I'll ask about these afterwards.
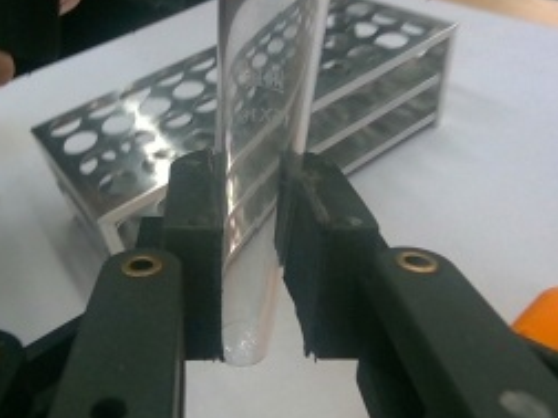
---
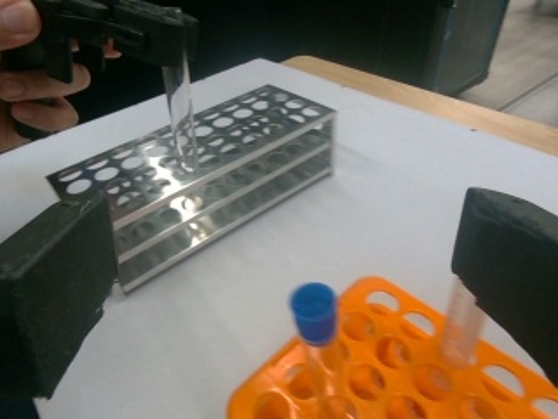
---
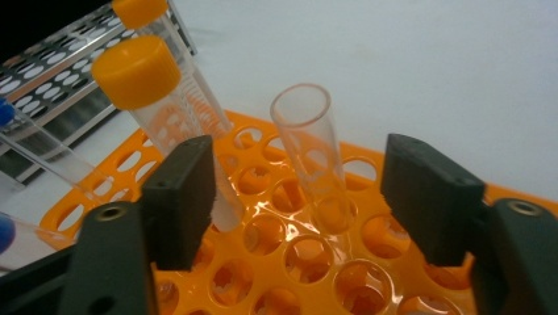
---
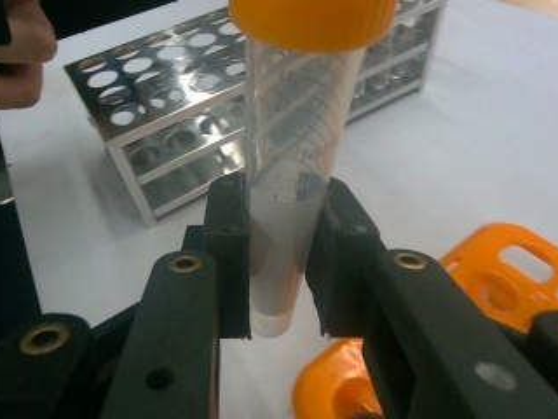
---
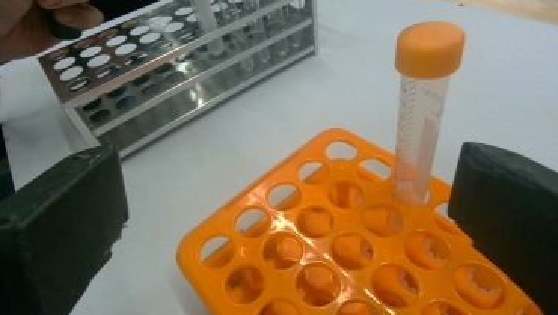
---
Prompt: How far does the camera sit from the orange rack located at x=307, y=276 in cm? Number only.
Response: 14.7

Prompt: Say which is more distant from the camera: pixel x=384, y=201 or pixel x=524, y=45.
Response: pixel x=524, y=45

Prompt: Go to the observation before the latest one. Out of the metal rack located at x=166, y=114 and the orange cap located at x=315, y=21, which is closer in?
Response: orange cap

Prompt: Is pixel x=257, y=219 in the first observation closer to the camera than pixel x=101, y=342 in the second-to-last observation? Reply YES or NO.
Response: NO

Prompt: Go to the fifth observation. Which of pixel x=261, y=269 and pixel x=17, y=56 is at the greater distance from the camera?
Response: pixel x=17, y=56

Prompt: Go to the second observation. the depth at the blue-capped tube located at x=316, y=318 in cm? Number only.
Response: 12.6

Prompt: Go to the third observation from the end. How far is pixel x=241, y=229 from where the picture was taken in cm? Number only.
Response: 12.8

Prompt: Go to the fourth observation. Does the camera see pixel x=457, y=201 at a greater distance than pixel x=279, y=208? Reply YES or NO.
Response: YES

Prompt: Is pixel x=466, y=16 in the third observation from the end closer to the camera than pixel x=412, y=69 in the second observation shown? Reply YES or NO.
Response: YES

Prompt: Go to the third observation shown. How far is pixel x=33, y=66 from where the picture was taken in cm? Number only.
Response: 27.2

